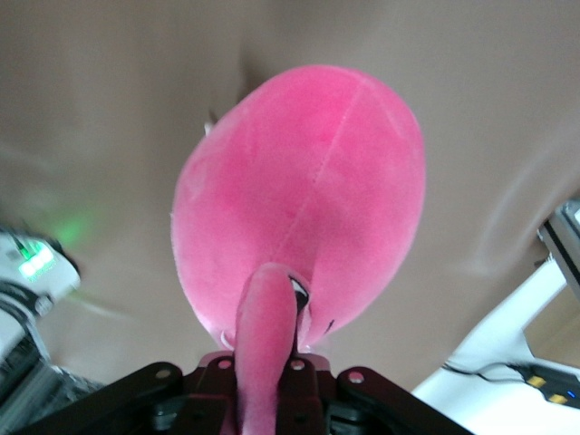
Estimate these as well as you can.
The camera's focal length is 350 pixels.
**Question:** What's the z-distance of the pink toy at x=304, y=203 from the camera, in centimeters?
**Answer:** Roughly 18 cm

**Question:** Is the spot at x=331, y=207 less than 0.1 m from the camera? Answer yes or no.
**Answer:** No

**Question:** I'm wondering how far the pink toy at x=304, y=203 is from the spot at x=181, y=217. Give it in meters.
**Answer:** Roughly 0.08 m

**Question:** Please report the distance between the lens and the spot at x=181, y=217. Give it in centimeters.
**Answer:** Roughly 21 cm

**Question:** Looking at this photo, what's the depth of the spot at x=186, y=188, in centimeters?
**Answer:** Roughly 21 cm

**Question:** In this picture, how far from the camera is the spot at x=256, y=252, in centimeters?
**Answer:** Roughly 18 cm

